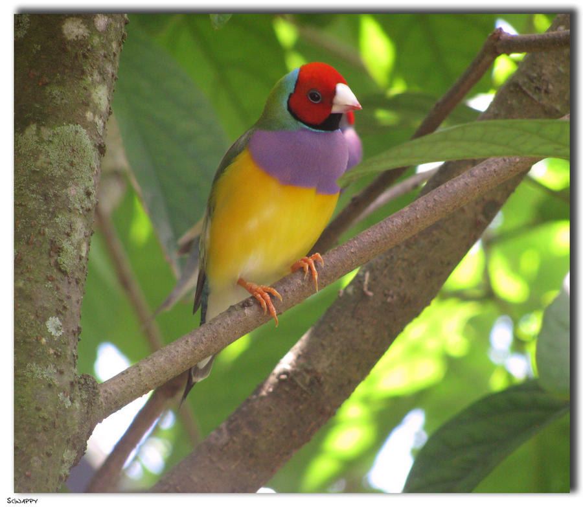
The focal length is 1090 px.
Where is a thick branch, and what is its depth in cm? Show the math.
Pixel: (362, 316)
Opposite edges: (216, 488), (566, 15)
Apparent size = √((566 - 216)² + (488 - 15)²) = 588 px
Physical size ≈ 24.0 cm
Depth = focal length · physical size / apparent size = 1090 · 24.0 / 588 = 44.5 cm
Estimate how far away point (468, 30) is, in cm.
47.6
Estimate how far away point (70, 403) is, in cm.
33.6
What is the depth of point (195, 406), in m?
0.526
